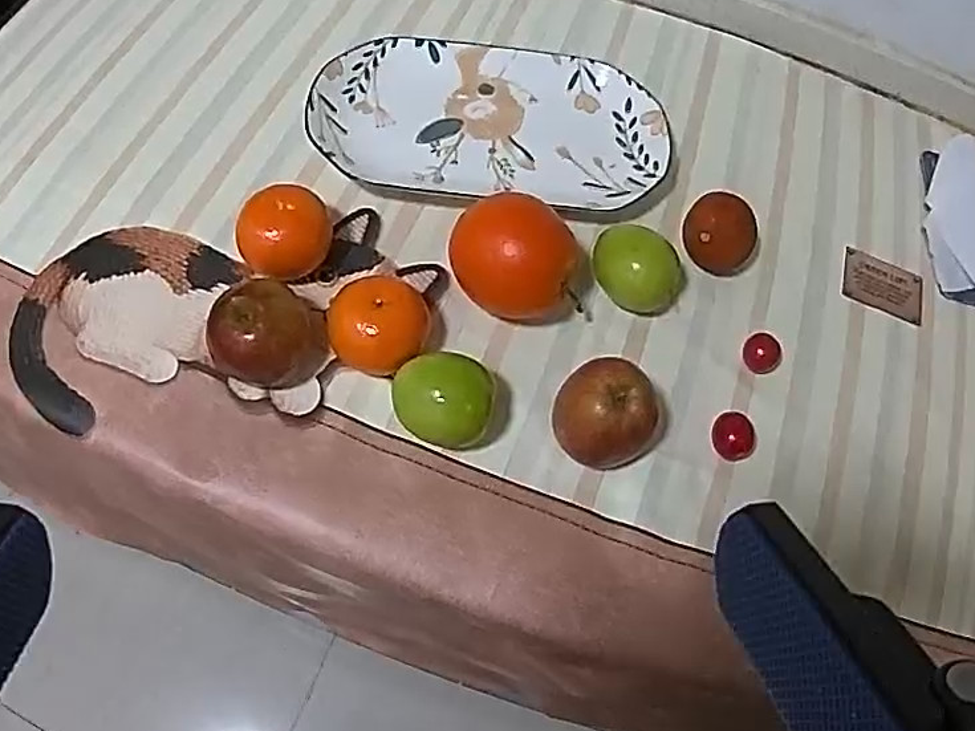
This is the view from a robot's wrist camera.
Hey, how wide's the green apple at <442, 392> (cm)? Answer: 5.8 centimeters
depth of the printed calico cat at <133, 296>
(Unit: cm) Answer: 53.2 centimeters
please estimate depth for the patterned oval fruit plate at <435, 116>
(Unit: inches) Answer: 24.0 inches
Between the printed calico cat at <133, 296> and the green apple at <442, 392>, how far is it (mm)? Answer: 224 millimeters
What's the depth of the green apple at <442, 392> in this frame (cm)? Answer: 44.8 centimeters
